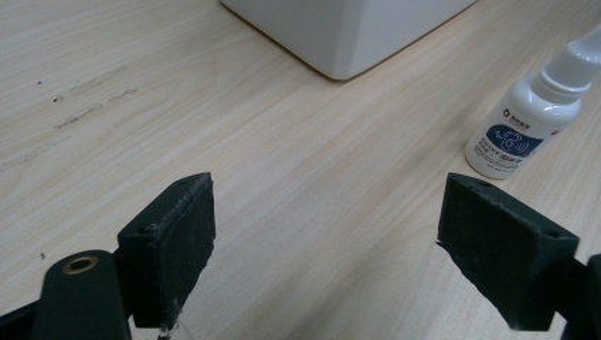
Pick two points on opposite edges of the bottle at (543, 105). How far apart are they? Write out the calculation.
Actual size ≈ 2.9 cm
Edge pixels: (520, 78), (564, 128)
Size in pixels = sqrt((564 - 520)^2 + (128 - 78)^2) = 67 px
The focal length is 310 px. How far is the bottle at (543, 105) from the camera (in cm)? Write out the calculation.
Distance = focal length * actual size / size in pixels = 310 * 2.9 / 67 = 13.4 cm
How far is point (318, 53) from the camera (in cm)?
19.8
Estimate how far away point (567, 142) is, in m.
0.199
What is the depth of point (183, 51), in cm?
22.9
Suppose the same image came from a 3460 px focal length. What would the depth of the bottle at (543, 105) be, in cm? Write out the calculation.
Distance = focal length * actual size / size in pixels = 3460 * 2.9 / 67 = 149.8 cm
